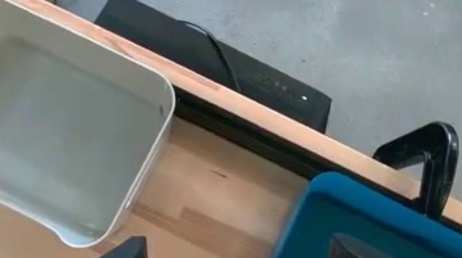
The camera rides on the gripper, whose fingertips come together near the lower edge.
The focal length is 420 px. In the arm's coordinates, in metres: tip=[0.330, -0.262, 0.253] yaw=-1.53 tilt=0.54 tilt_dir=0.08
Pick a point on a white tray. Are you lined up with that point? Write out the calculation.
White tray: at (22, 102)
Going straight down, the gripper lands at: (222, 253)
Gap right in the image ≈ -0.184 m
Gap up in the image ≈ 0.136 m
Image right, in the arm's axes = (cos(yaw), sin(yaw)) = (cos(-1.53), sin(-1.53)) = (0.041, -0.999)
Image up, in the arm's axes = (-sin(yaw), cos(yaw)) = (0.999, 0.041)
Move = gap right × image right + gap up × image up = -0.184 × (0.041, -0.999) + 0.136 × (0.999, 0.041) = (0.128, 0.189) m
Goal = tip + move = (0.330, -0.262) + (0.128, 0.189) = (0.458, -0.073) m
Length of the move = √(0.128² + 0.189²) = 0.228 m
Lined up (within 0.02 m)? 0.228 ≥ 0.02, so no
